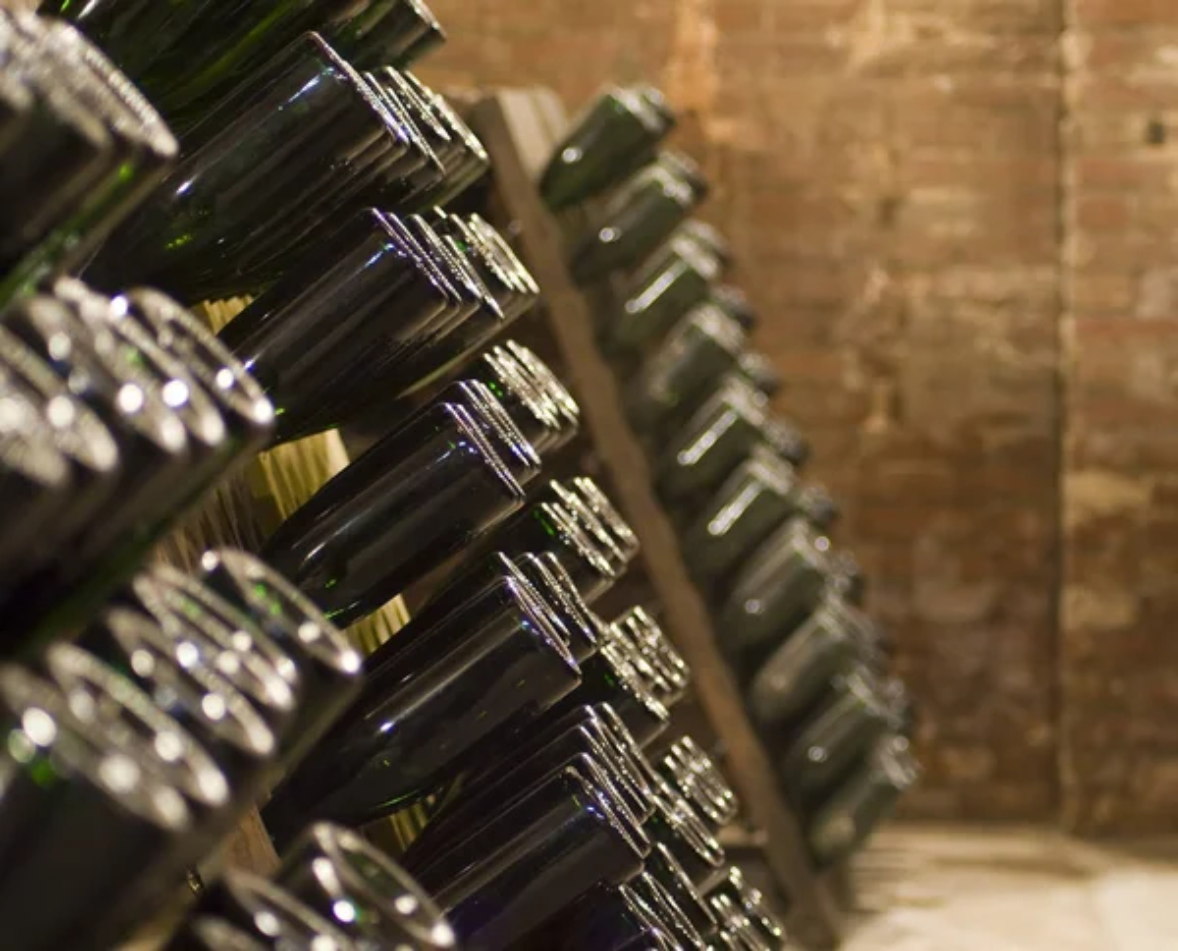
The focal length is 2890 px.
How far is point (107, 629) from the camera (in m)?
1.333
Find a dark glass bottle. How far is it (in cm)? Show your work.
Pixel: (428, 712)
Opposite edges: (271, 830), (546, 625)
Apparent size = √((546 - 271)² + (830 - 625)²) = 343 px
Physical size ≈ 19.2 cm
Distance = focal length · physical size / apparent size = 2890 · 19.2 / 343 = 161.8 cm
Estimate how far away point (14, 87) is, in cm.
131.1
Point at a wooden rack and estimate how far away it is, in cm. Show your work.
Pixel: (635, 496)
Opposite edges: (493, 95), (817, 944)
Apparent size = √((817 - 493)² + (944 - 95)²) = 909 px
Physical size ≈ 84.9 cm
Distance = focal length · physical size / apparent size = 2890 · 84.9 / 909 = 269.9 cm
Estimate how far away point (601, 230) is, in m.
2.724
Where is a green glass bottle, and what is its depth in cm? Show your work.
Pixel: (774, 594)
Opposite edges: (733, 667), (811, 529)
Apparent size = √((811 - 733)² + (667 - 529)²) = 159 px
Physical size ≈ 15.4 cm
Distance = focal length · physical size / apparent size = 2890 · 15.4 / 159 = 279.9 cm
